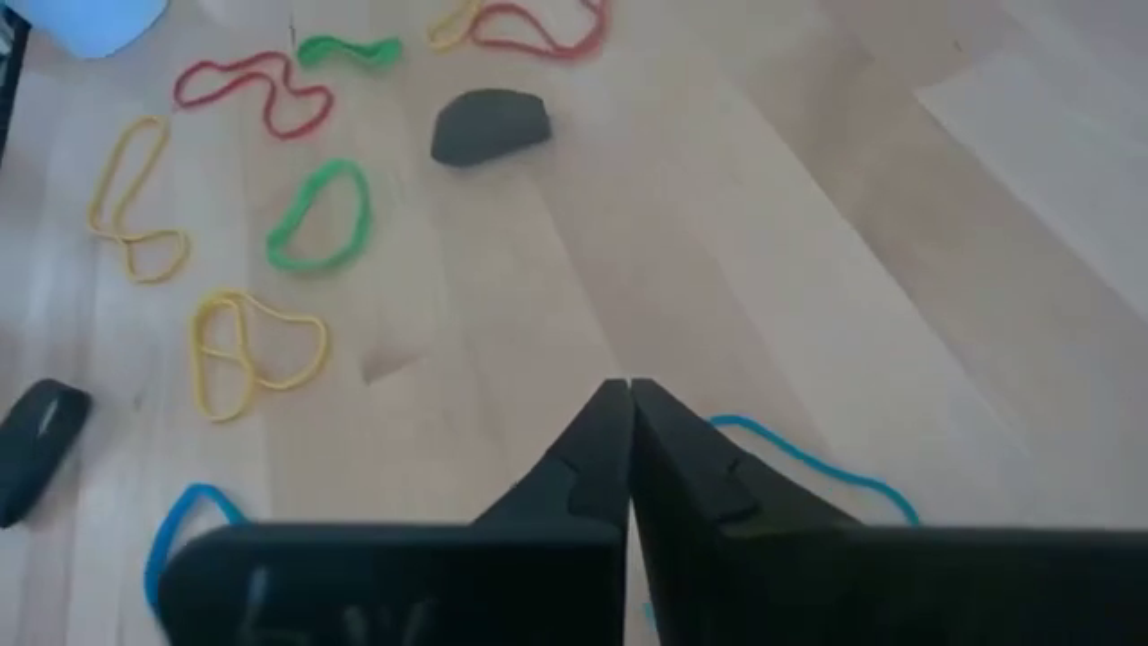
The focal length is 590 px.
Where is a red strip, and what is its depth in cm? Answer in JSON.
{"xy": [316, 90], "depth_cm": 32.3}
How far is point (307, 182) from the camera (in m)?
0.292
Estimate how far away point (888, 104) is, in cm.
21.5
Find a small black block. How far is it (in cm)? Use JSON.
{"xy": [492, 122], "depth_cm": 24.8}
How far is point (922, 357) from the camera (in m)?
0.174
